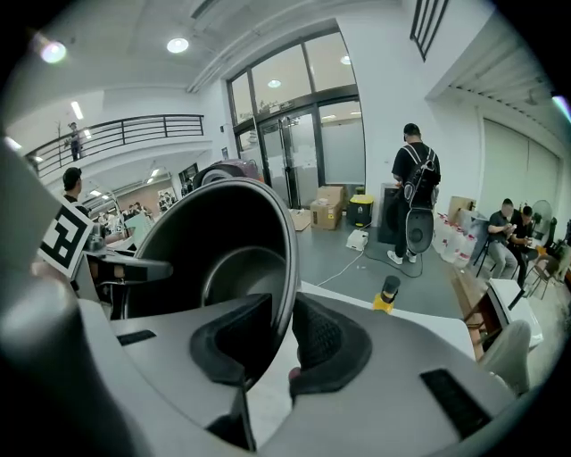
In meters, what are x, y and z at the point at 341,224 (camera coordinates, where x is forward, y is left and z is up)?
(2.529, -1.145, 0.024)

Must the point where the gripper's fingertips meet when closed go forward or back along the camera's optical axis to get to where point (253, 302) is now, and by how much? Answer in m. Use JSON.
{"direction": "back", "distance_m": 0.020}

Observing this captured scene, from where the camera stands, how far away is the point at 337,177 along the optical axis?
273.9 centimetres

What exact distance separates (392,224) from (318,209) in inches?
47.68

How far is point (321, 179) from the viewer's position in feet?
9.470

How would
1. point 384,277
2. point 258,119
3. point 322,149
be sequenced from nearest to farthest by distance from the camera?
point 384,277 < point 322,149 < point 258,119

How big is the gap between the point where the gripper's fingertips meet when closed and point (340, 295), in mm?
447

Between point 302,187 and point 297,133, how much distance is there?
4.266ft

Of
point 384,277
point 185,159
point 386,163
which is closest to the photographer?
point 384,277

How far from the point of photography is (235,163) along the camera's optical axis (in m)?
0.236

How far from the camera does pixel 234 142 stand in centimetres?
356.6

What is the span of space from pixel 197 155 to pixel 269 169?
3118 mm

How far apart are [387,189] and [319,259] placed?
1340 mm

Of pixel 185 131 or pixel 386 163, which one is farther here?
pixel 185 131

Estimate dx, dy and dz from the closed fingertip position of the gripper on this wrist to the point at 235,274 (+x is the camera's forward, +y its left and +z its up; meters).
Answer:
(0.075, 0.060, -0.017)

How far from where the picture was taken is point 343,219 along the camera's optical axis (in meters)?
2.722

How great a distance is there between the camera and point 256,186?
0.438ft

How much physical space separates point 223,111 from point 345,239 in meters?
4.616

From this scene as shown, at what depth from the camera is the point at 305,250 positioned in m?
2.011

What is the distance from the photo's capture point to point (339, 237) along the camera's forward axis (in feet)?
6.986

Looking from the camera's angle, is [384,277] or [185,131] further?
[185,131]

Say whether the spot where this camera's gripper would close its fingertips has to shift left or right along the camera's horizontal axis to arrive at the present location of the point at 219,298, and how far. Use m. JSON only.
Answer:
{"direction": "left", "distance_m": 0.084}

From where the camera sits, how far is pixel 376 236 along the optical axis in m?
1.976

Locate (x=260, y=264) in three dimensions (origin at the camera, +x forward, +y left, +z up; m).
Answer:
(0.170, 0.030, -0.051)

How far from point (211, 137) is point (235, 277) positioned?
5.105 meters

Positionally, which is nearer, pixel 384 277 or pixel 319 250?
pixel 384 277

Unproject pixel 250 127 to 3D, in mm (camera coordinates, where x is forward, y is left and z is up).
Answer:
(3189, 905, 2725)
